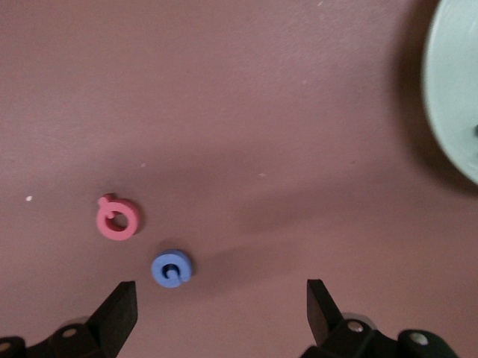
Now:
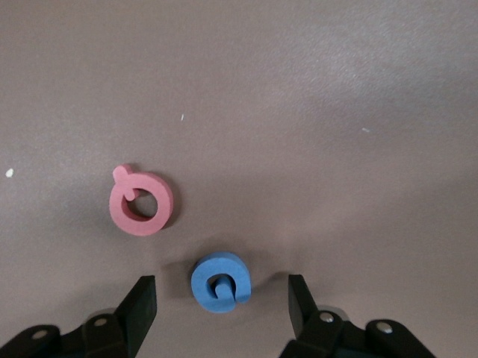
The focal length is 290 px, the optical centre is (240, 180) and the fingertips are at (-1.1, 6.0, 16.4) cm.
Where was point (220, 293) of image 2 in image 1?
[170, 275]
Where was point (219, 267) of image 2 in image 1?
[169, 260]
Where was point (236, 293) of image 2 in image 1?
[180, 275]
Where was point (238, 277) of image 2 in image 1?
[181, 266]
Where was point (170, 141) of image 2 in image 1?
[135, 180]
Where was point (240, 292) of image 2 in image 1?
[183, 275]
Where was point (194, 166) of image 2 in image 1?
[152, 195]
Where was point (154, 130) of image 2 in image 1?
[125, 172]
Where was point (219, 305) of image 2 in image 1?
[170, 283]
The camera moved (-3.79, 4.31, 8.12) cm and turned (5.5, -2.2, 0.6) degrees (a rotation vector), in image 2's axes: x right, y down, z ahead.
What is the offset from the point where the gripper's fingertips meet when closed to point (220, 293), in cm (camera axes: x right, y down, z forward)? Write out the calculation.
In image 1: (170, 275)
Lens distortion: small
Corrected for the turn = (170, 275) rotated by (-5.5, 2.2, -0.6) degrees = (180, 307)
Shift in x = 180 − 220 = -40 px
Pixels from centre = 180 − 240 = -60 px
Depth = (focal length × move right − pixels from centre × move ahead) ÷ shift = (290 × (-3.79) − (-60) × 8.12) ÷ (-40) = (-1099.1 − (-487.2)) ÷ (-40) = -611.9 ÷ (-40) = 15.3 cm
Right of the camera = (x − centre x) × depth ÷ focal length = (220 − 240) × 15.3 ÷ 290 = -1.1 cm
Down from the camera = (y − centre y) × depth ÷ focal length = (293 − 180) × 15.3 ÷ 290 = 6.0 cm
From the fingertips = (right, down, depth) − fingertips = (-1.1, 6.0, 15.3) − (-1.1, 6.0, 16.4) = (0.0, 0.0, -1.1) cm
Between the fingers? yes
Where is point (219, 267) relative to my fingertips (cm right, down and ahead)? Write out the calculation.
In image 1: (169, 260)
Lens distortion: small
Corrected for the turn = (169, 260) rotated by (-5.5, 2.2, -0.6) degrees = (180, 291)
Shift in x = 180 − 219 = -39 px
Pixels from centre = 180 − 240 = -60 px
Depth = (focal length × move right − pixels from centre × move ahead) ÷ shift = (290 × (-3.79) − (-60) × 8.12) ÷ (-39) = (-1099.1 − (-487.2)) ÷ (-39) = -611.9 ÷ (-39) = 15.7 cm
Right of the camera = (x − centre x) × depth ÷ focal length = (219 − 240) × 15.7 ÷ 290 = -1.1 cm
Down from the camera = (y − centre y) × depth ÷ focal length = (267 − 180) × 15.7 ÷ 290 = 4.7 cm
From the fingertips = (right, down, depth) − fingertips = (-1.1, 4.7, 15.7) − (-1.1, 6.0, 16.4) = (0.0, -1.3, -0.7) cm
Between the fingers? maybe
